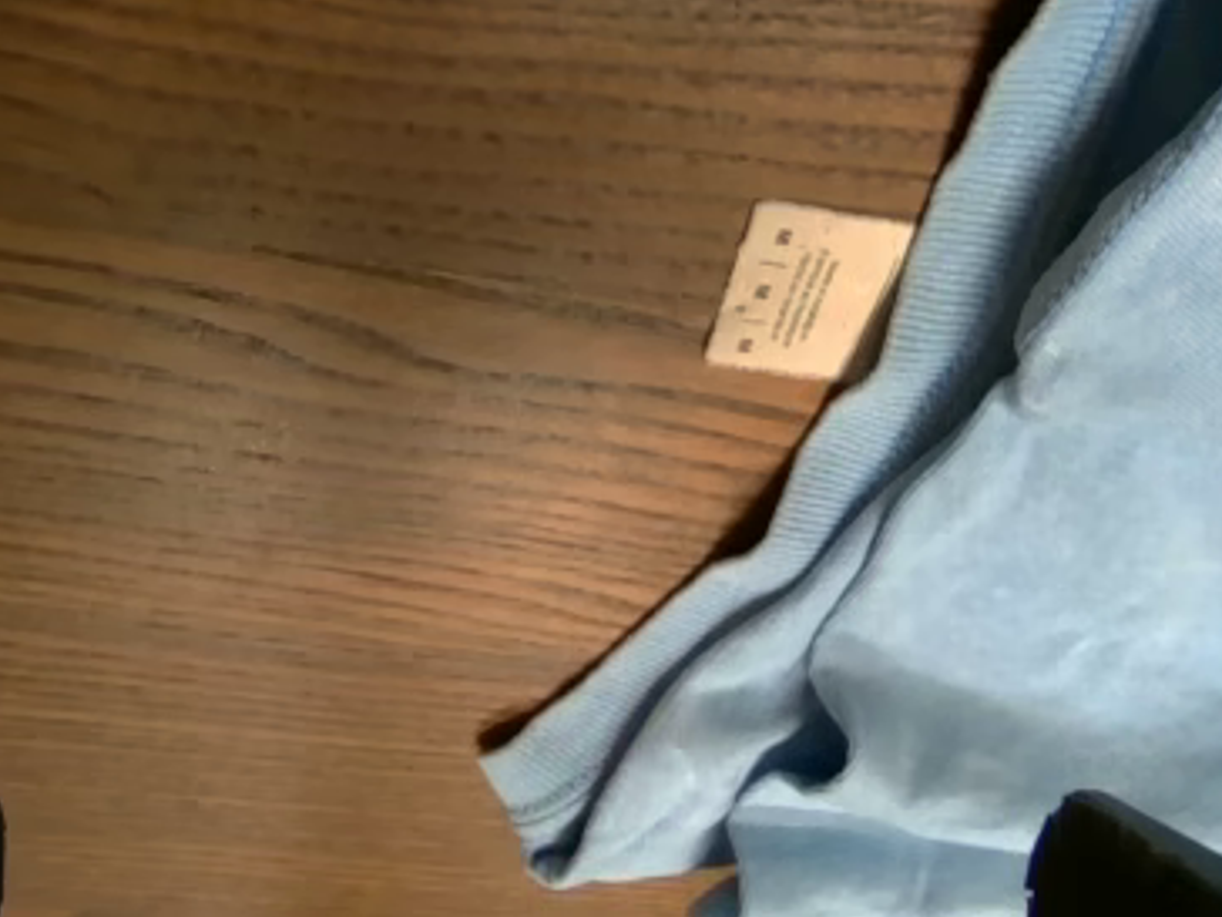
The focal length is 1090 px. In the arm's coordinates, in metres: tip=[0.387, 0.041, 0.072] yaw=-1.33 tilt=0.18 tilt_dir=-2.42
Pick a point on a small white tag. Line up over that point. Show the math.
Small white tag: at (824, 256)
Spot straight below the gripper: (475, 357)
Offset right in the image: about 0.050 m
Offset up in the image: about 0.015 m
Image right, in the arm's axes = (cos(yaw), sin(yaw)) = (cos(-1.33), sin(-1.33)) = (0.238, -0.971)
Image up, in the arm's axes = (-sin(yaw), cos(yaw)) = (0.971, 0.238)
Move = offset right * image right + offset up * image up = 0.050 * (0.238, -0.971) + 0.015 * (0.971, 0.238) = (0.026, -0.045) m
Goal = tip + move = (0.387, 0.041) + (0.026, -0.045) = (0.413, -0.004) m
Distance to move = sqrt(0.026^2 + (-0.045)^2) = 0.052 m
Lined up before the move (within 0.02 m)? 0.052 >= 0.02, so no
